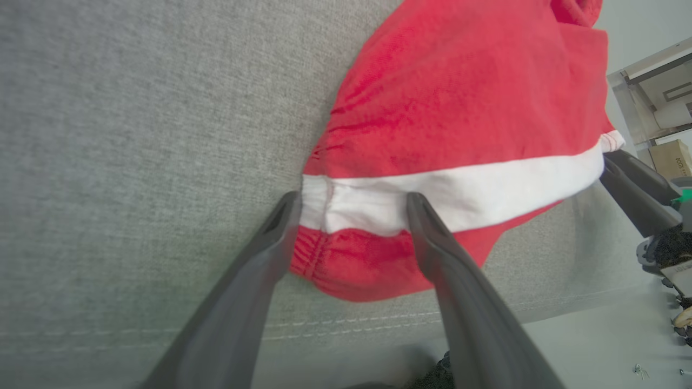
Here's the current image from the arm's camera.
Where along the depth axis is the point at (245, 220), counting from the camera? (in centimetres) 9.6
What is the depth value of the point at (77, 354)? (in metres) 0.069
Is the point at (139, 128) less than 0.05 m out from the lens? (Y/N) N.
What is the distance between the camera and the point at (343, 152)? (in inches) 4.2
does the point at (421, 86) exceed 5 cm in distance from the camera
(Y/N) Y.
